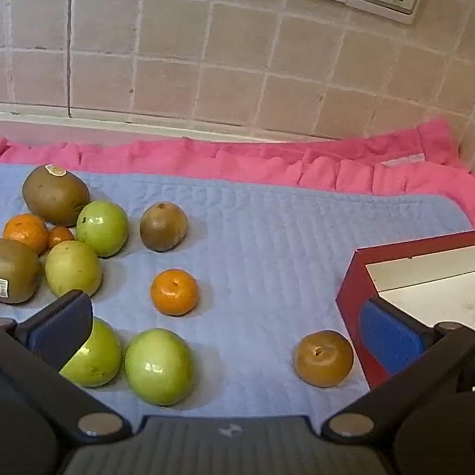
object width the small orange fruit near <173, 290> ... 38 millimetres.
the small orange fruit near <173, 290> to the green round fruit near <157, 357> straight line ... 71 millimetres.
